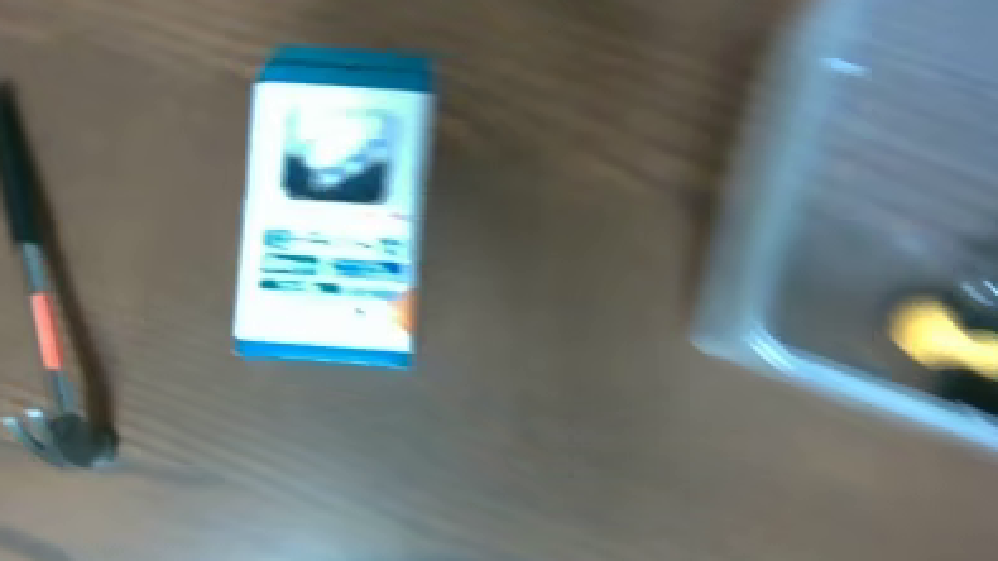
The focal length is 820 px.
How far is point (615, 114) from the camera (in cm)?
38.7
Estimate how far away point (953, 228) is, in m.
0.380
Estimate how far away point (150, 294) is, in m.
0.385
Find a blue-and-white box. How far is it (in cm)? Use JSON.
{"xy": [339, 147], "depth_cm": 36.8}
